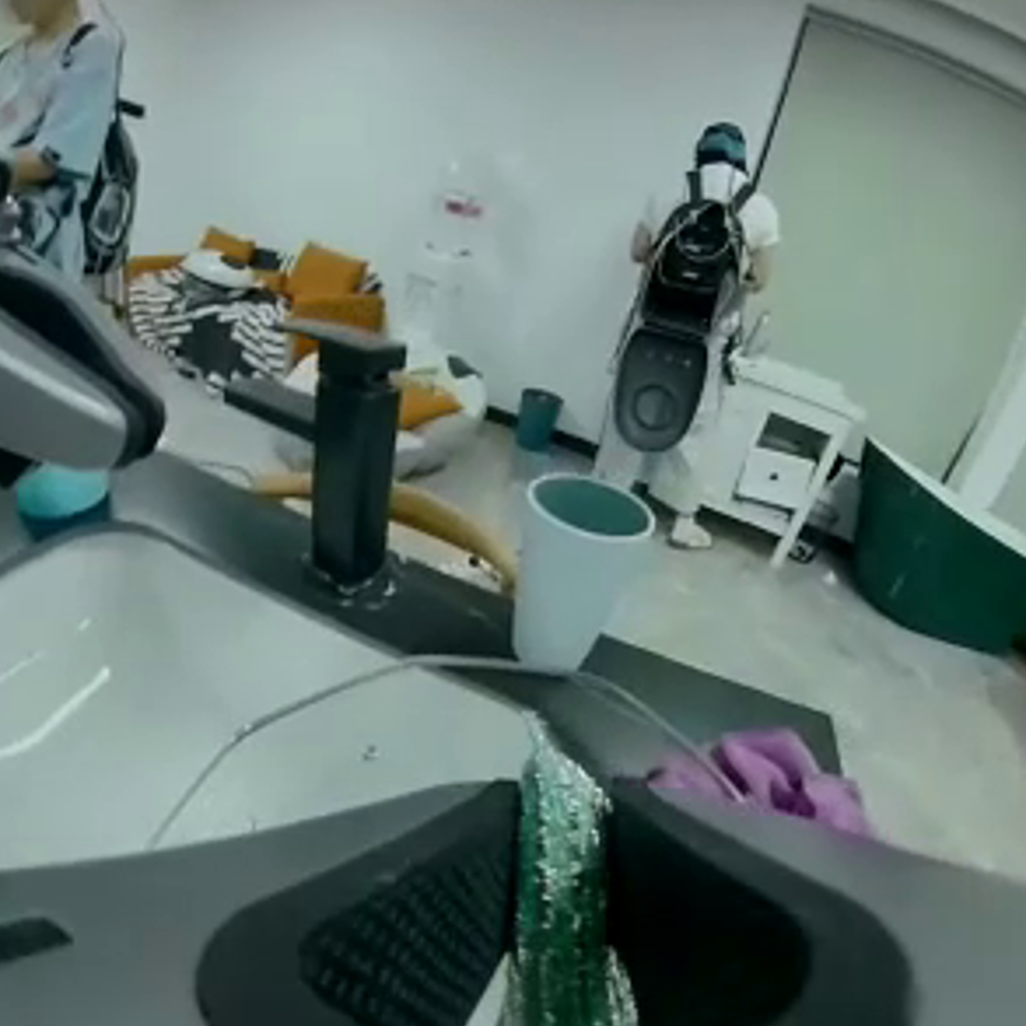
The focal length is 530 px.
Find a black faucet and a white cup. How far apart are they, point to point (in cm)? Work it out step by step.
Black faucet: pixel (348, 421), depth ≈ 31.5 cm
White cup: pixel (590, 537), depth ≈ 29.2 cm
Gap in the image plane ≈ 16.9 cm
Depth gap = 31.5 - 29.2 = 2.3 cm
Straight-line distance = √(gap in the image plane² + depth gap²) = √(16.9² + 2.3²) = 17.1 cm
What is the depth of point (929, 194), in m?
2.10
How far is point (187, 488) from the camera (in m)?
0.42
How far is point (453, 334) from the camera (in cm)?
279.9
